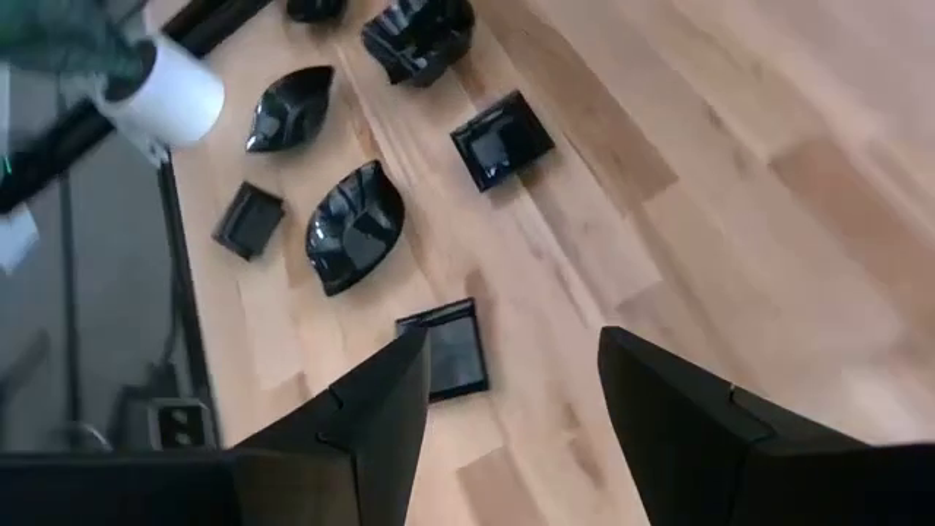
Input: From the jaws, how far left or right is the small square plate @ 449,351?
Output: Left: 2.9 centimetres
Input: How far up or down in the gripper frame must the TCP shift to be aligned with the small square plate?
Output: Down: 11.5 centimetres
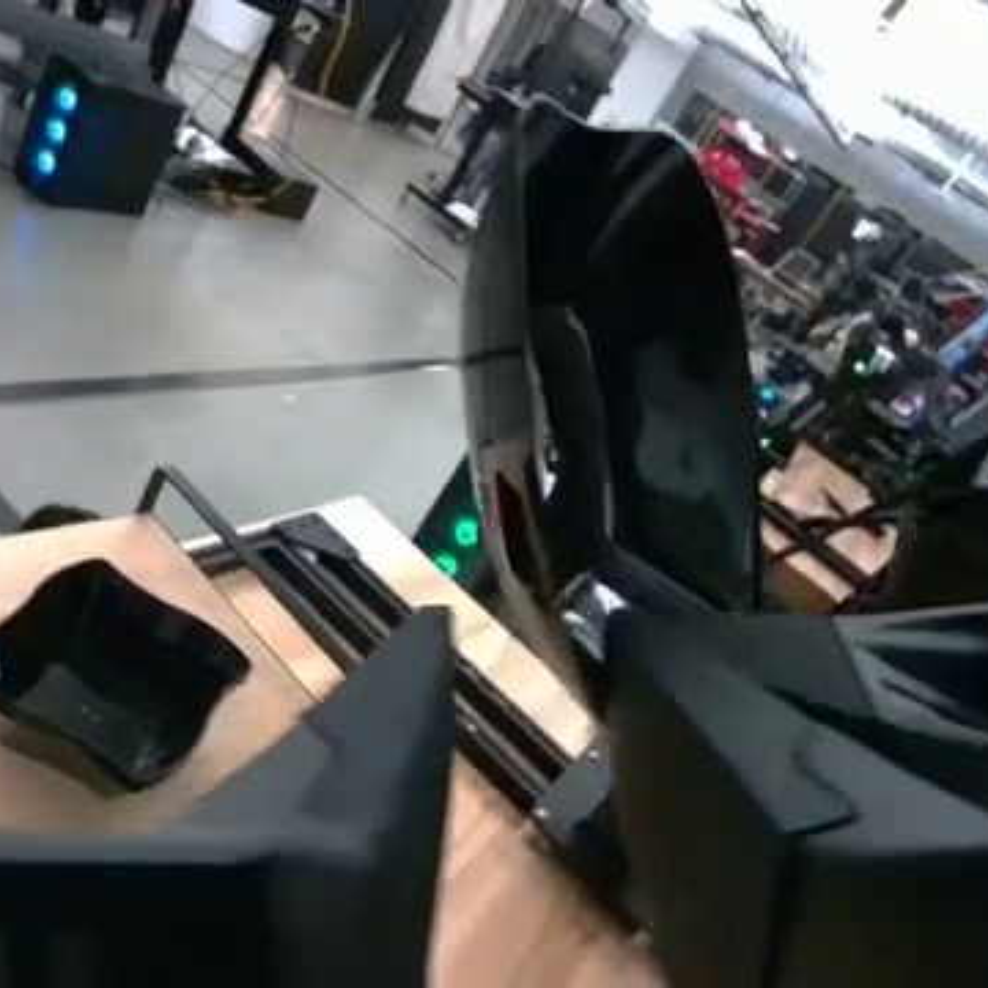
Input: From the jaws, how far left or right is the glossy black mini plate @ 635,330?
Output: Right: 1.6 centimetres
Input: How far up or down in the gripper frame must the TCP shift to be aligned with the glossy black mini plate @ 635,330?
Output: Up: 3.3 centimetres
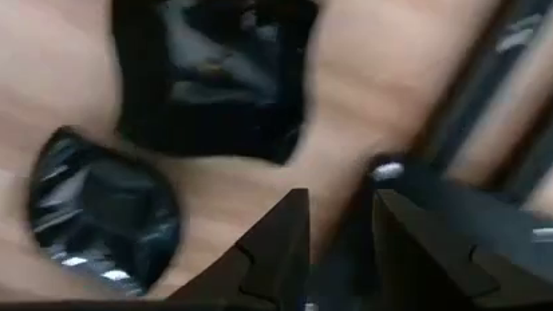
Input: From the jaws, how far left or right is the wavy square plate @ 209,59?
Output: Left: 5.6 centimetres
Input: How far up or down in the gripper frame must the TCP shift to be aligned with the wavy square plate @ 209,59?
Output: Up: 1.5 centimetres
